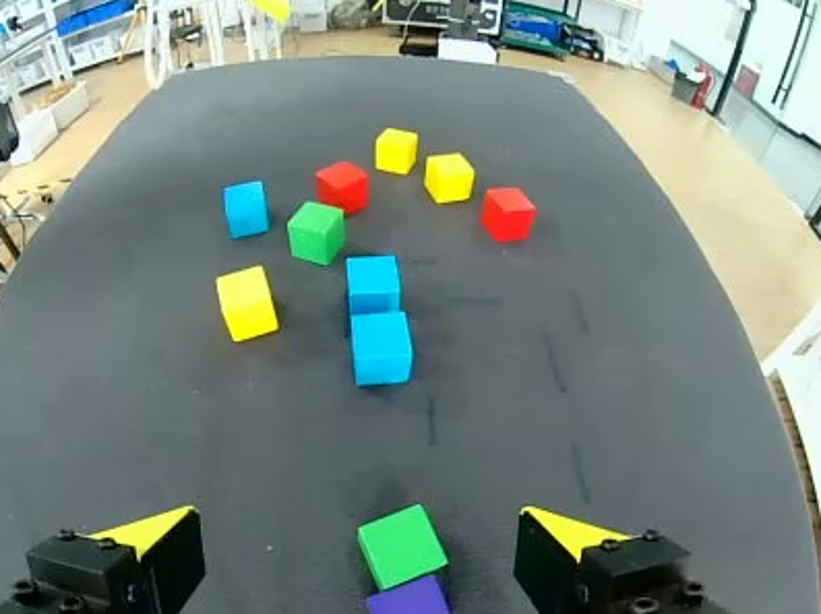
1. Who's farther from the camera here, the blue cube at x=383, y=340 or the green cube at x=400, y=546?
the blue cube
